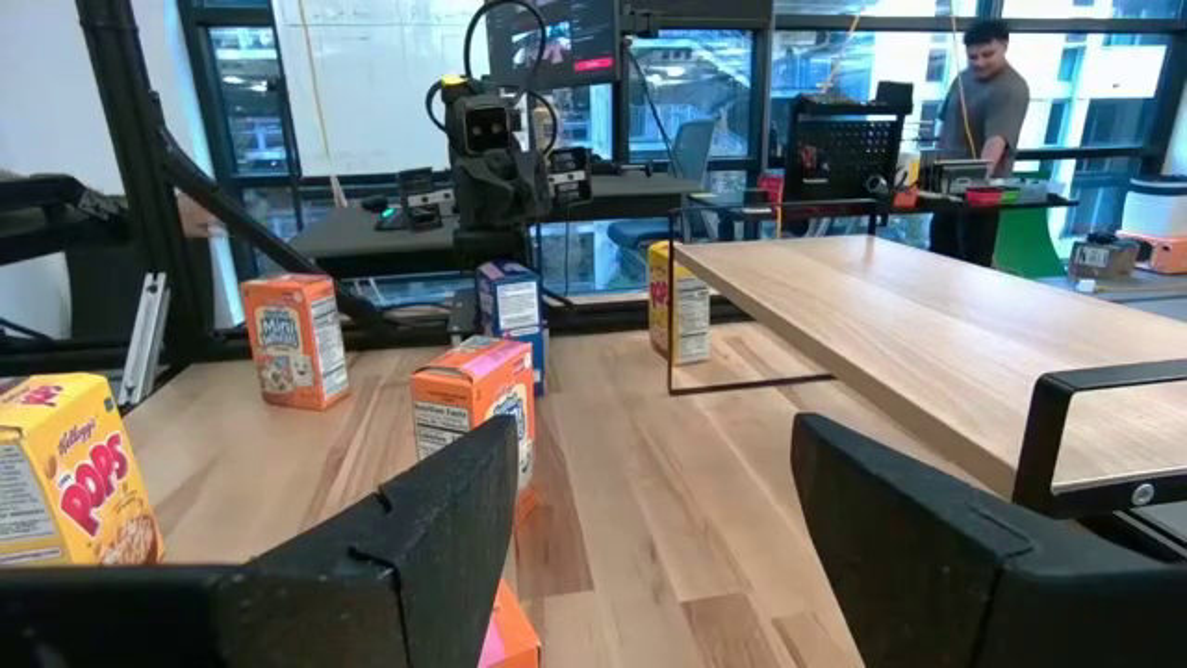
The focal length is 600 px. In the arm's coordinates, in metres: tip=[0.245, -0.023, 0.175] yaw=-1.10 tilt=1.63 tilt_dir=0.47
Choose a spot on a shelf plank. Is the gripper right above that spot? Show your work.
Shelf plank: pixel (891, 325)
Where the gripper would land: below the image
Gap right in the image ≈ 0.141 m
Gap up in the image ≈ 0.210 m
Image right, in the arm's axes = (cos(yaw), sin(yaw)) = (cos(-1.10), sin(-1.10)) = (0.454, -0.891)
Image up, in the arm's axes = (-sin(yaw), cos(yaw)) = (0.891, 0.454)
Move = gap right * image right + gap up * image up = 0.141 * (0.454, -0.891) + 0.210 * (0.891, 0.454) = (0.251, -0.030) m
New position = tip + move = (0.245, -0.023) + (0.251, -0.030) = (0.496, -0.053) m
Distance to move = sqrt(0.251^2 + (-0.030)^2) = 0.253 m
Lined up (within 0.02 m)? 0.253 >= 0.02, so no
